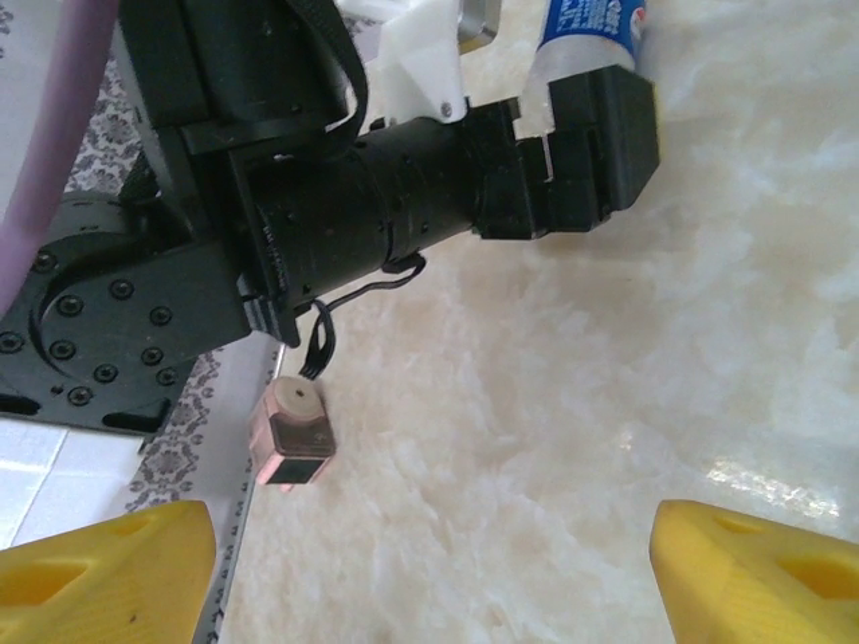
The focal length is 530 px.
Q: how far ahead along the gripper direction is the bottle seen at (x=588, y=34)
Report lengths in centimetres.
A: approximately 25.1 centimetres
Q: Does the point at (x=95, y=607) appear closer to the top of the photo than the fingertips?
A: no
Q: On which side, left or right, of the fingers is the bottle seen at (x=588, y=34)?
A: right
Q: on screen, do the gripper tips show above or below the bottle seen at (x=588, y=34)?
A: below
